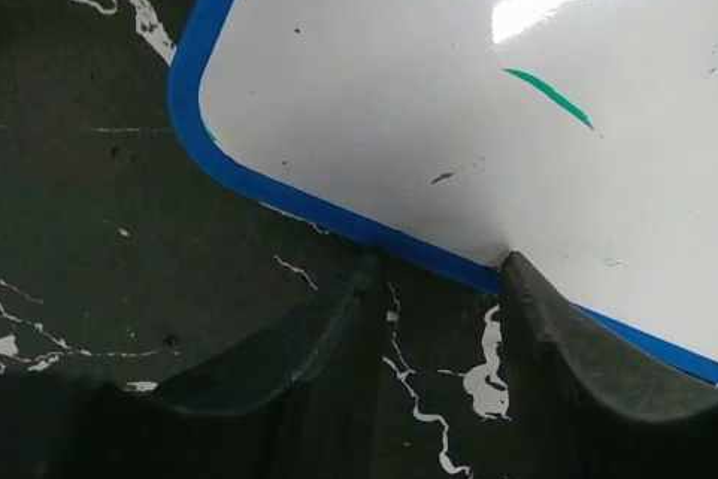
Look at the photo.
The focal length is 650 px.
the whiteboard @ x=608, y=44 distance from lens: 13 cm
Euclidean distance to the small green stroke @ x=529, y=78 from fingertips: 5 cm
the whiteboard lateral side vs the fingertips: right
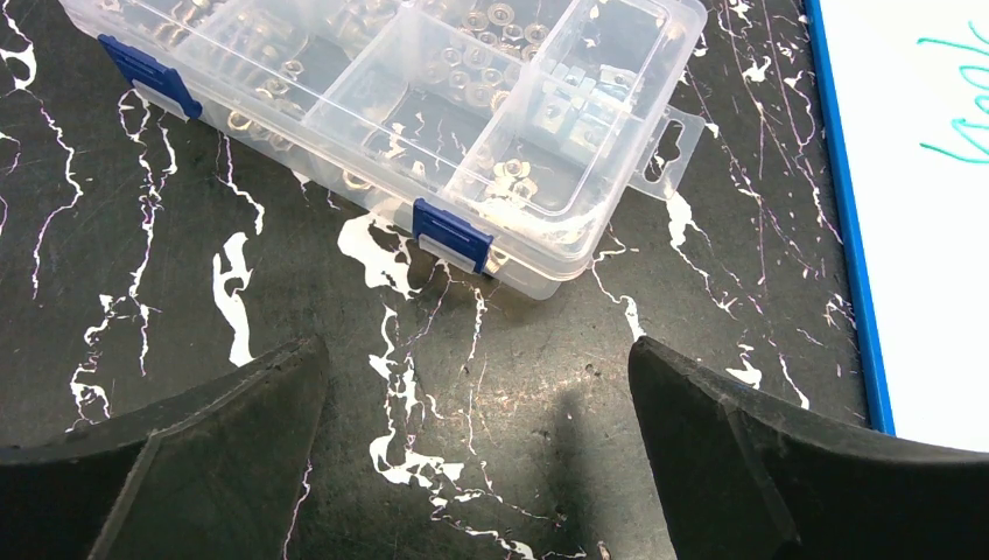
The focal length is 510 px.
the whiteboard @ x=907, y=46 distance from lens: 27 cm
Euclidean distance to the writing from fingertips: 28 cm
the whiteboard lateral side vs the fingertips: right
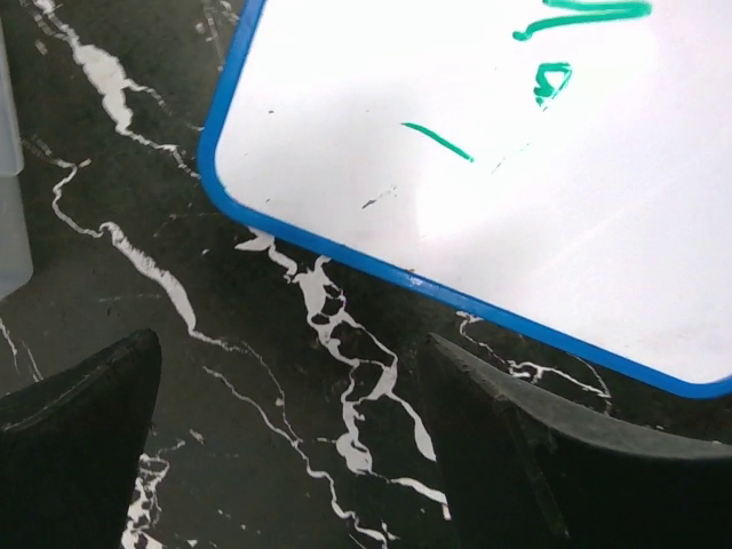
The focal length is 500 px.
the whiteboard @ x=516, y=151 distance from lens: 16 cm
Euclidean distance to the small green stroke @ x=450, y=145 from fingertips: 8 cm
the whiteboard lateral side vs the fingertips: right
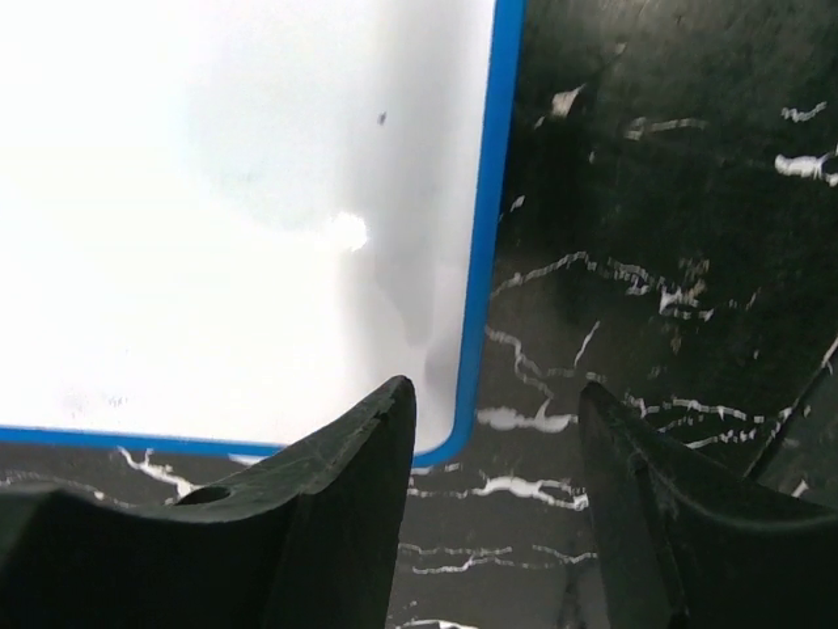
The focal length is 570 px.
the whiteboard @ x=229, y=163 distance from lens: 13 cm
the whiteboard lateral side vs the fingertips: left
